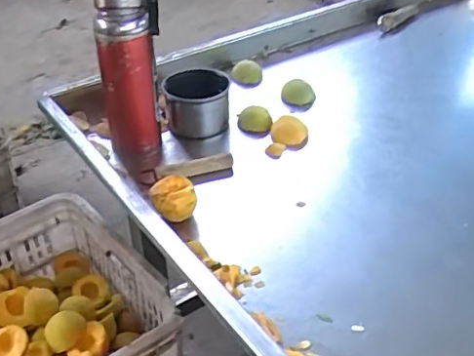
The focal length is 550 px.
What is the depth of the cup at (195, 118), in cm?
89.4
